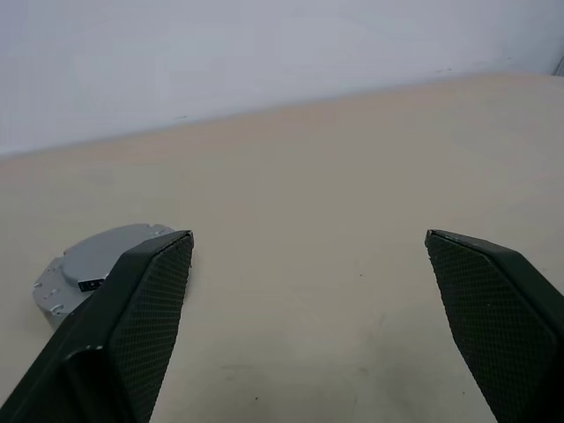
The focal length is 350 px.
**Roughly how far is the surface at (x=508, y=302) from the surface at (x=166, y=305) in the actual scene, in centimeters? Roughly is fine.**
7 cm

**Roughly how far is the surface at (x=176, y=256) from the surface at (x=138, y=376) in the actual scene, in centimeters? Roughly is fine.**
3 cm

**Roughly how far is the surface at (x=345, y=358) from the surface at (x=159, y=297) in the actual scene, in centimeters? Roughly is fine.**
11 cm

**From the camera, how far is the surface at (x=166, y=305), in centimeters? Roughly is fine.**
Its depth is about 8 cm.

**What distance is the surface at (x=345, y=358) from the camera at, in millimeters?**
About 159 mm.

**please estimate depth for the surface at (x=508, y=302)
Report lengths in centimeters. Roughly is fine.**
Depth: 7 cm.

